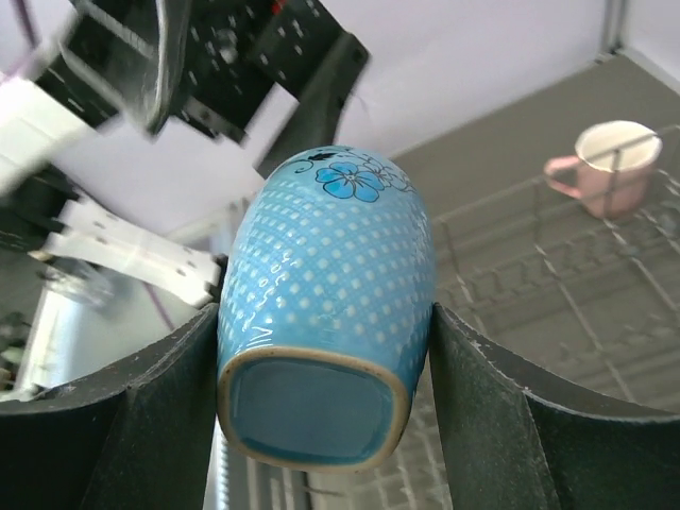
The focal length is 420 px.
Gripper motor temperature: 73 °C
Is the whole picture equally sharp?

No, the parts at the left edge are blurry while the middle is fairly clear.

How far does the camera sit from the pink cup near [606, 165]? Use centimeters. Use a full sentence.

The camera sees the pink cup near [606, 165] at a depth of 50.7 cm.

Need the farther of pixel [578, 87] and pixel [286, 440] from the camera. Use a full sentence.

Comparing pixel [286, 440] and pixel [578, 87], the more distant object is pixel [578, 87].

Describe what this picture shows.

A dark two-fingered gripper holds a blue ceramic piece with white dots and a flower design above a wire rack, with a pink mug further back and robot parts at the left.

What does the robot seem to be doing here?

It seems to be moving a piece of crockery into or out of a dish rack.

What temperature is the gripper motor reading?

73 °C

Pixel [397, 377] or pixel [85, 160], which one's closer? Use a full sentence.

Of the two, pixel [85, 160] and pixel [397, 377], the one nearest the camera is pixel [397, 377].

